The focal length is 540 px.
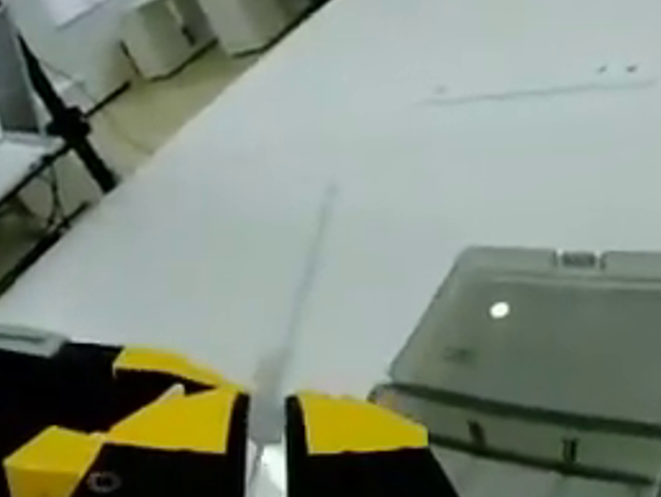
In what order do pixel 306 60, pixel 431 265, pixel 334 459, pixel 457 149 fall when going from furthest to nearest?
pixel 306 60, pixel 457 149, pixel 431 265, pixel 334 459

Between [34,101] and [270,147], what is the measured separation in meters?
0.42

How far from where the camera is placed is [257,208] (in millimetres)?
576

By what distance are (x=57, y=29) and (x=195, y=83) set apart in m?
1.73

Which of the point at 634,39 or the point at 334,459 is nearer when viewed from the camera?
the point at 334,459

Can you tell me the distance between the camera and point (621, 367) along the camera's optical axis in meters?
0.25

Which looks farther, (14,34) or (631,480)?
(14,34)

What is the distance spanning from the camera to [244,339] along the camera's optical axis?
1.399 ft

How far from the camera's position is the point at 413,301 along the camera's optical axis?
38.7 centimetres

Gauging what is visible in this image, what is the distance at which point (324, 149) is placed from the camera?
619 millimetres

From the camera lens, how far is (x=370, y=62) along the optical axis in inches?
30.61

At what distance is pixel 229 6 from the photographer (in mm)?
3623

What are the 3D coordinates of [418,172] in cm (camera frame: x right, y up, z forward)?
(8.4, 7.0, 50.6)

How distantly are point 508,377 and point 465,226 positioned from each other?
17.1 cm

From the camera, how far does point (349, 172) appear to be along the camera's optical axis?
557mm

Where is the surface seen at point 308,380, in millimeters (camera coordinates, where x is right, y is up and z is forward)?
(-14, -92, 369)

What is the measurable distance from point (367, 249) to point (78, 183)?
235.2cm

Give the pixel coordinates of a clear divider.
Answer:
(270, 418)
